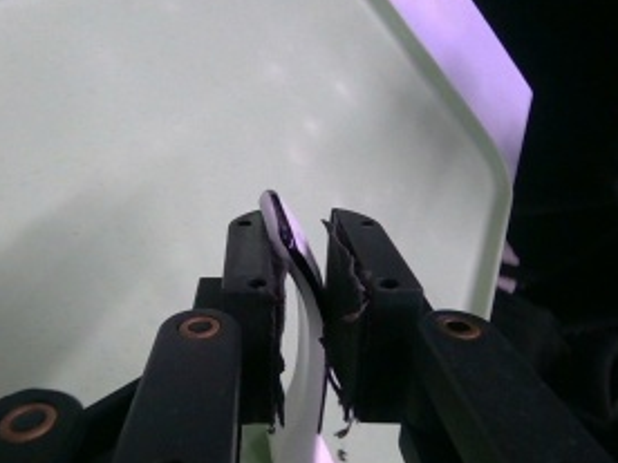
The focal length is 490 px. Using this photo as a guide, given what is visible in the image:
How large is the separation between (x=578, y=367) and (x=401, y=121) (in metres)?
0.201

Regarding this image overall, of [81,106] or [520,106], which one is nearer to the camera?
[81,106]

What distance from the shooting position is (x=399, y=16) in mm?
350

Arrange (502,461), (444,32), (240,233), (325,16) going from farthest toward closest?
(444,32)
(325,16)
(240,233)
(502,461)

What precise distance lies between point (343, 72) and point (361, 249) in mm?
223

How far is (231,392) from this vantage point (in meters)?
0.058

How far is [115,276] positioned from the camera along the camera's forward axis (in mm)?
152

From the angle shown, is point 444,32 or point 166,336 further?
point 444,32

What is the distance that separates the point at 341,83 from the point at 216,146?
11.3cm

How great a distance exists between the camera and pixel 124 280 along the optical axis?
0.154 m

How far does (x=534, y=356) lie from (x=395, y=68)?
0.695 feet

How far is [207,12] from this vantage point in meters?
0.227

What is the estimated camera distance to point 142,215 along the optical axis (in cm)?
16.7

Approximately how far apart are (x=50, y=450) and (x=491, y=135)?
16.82 inches

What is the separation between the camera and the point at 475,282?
0.312 m

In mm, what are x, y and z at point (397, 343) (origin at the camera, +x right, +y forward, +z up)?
(14, 80, -18)

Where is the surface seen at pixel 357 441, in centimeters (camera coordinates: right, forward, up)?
(1.9, 20.0, -8.6)

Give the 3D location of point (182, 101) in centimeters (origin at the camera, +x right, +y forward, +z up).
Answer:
(-5.3, 19.8, 5.4)

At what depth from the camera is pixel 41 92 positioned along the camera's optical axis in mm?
156

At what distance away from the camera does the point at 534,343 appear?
336 mm

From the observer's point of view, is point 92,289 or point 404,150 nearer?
point 92,289

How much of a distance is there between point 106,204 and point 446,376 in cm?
13.1

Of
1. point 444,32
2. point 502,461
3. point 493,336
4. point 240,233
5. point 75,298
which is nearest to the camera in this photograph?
point 502,461
